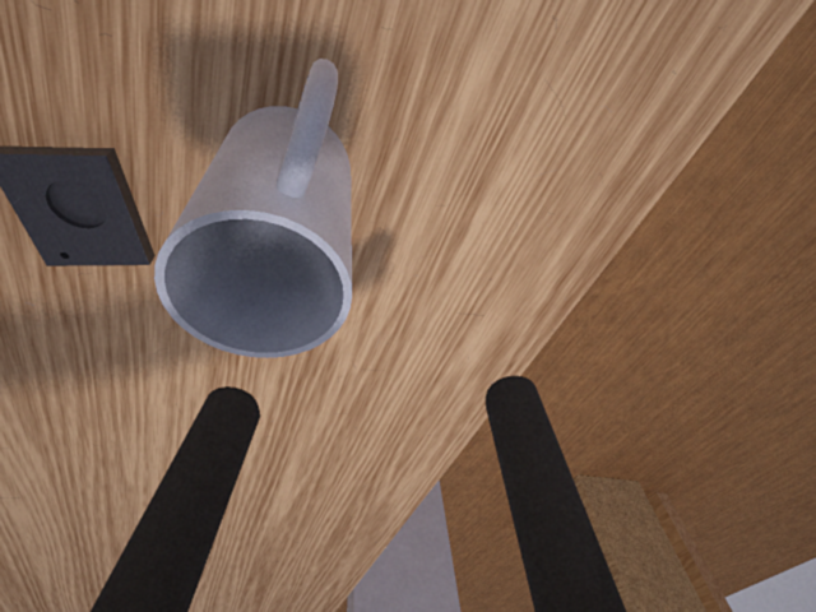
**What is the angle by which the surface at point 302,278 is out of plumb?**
approximately 0°

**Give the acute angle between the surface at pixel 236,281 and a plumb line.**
approximately 0°

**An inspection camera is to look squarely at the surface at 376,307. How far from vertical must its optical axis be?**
approximately 0°

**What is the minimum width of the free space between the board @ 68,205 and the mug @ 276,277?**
approximately 5 centimetres

